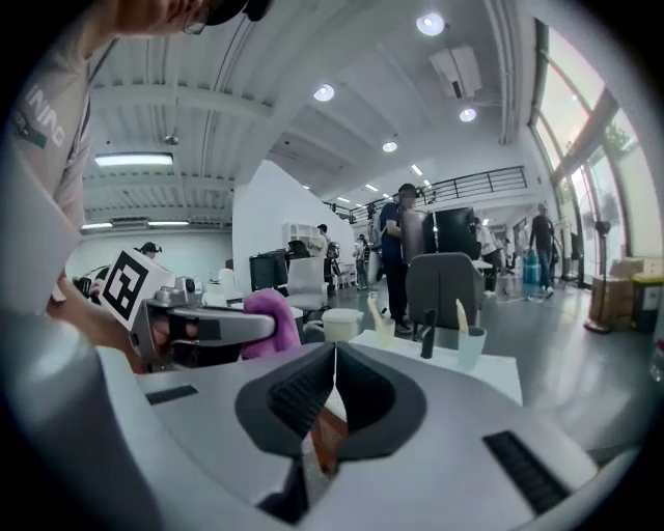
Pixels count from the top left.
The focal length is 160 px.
Pick the nearer of pixel (x=418, y=176) and the cloth @ (x=272, y=312).
The cloth @ (x=272, y=312)
Is pixel (x=457, y=200) more than 2.3 metres from where the picture was taken? Return a boolean.
True
how far between pixel (x=246, y=238) and the cloth @ (x=272, y=312)
I need it in m.
3.04 metres
How far off is pixel (x=246, y=238) from whoever took this picture? I need it in m.
2.68 metres
I'd like to know the distance between pixel (x=366, y=213) and pixel (x=355, y=212). I need it in m.
0.64 metres
Is pixel (x=366, y=213) nearer the camera than pixel (x=471, y=197), or is it the reverse?
Pixel (x=471, y=197)
Tell me how far into the scene pixel (x=220, y=174) sits, measured from the camera. I need it in m.
2.33 metres
Pixel (x=220, y=174) from pixel (x=471, y=197), distance? I need it in m.
6.99 metres
